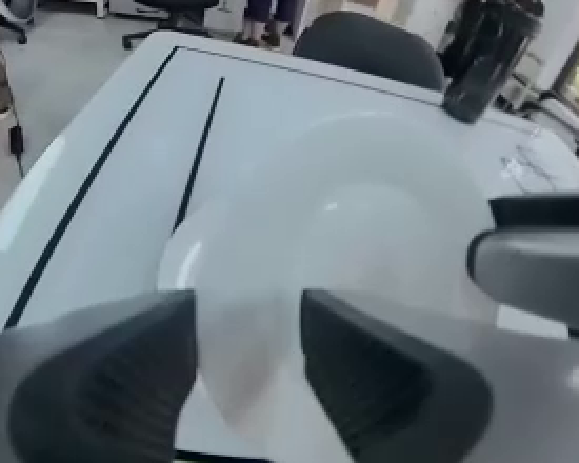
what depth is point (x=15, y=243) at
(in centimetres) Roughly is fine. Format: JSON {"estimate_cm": 17}
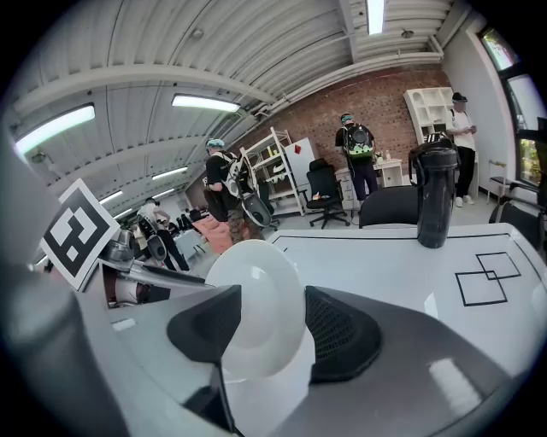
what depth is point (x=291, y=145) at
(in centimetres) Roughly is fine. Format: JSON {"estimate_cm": 227}
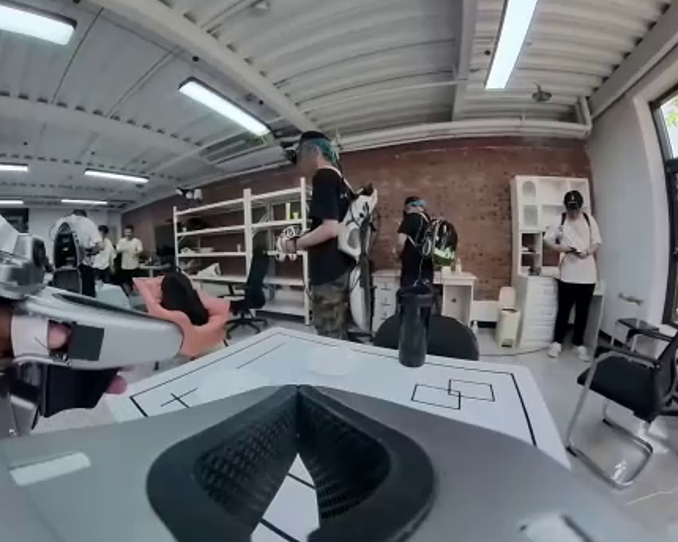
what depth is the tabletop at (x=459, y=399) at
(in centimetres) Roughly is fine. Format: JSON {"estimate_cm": 43}
